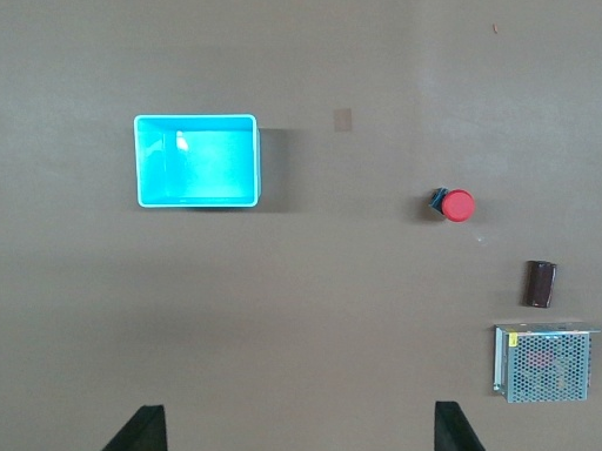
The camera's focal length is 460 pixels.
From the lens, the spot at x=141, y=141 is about 22.1 inches away.
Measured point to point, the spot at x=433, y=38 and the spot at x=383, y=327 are 15.5 inches apart.
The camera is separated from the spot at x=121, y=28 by 24.2 inches.
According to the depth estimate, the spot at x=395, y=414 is 25.2 inches from the camera.
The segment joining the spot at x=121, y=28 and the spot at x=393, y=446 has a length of 27.0 inches.
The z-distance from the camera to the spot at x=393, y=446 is 25.4 inches.
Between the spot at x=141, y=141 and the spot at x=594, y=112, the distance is 23.0 inches.
